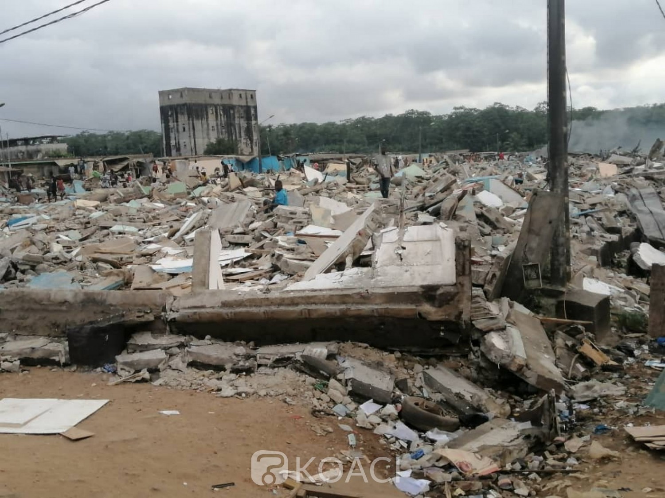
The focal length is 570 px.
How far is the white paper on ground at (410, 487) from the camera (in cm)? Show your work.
Opposite edges: (394, 482), (429, 488)
Real size ≈ 22.1 cm
Apparent size = √((429 - 394)² + (488 - 482)²) = 36 px
Distance from the camera = focal length · real size / apparent size = 570 · 22.1 / 36 = 349.9 cm
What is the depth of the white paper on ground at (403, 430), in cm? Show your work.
Opposite edges: (393, 424), (417, 440)
Real size ≈ 21.5 cm
Apparent size = √((417 - 393)² + (440 - 424)²) = 29 px
Distance from the camera = focal length · real size / apparent size = 570 · 21.5 / 29 = 422.6 cm
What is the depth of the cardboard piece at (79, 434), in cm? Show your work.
Opposite edges: (60, 434), (94, 434)
Real size ≈ 22.1 cm
Apparent size = 94 - 60 = 34 px
Distance from the camera = focal length · real size / apparent size = 570 · 22.1 / 34 = 370.5 cm
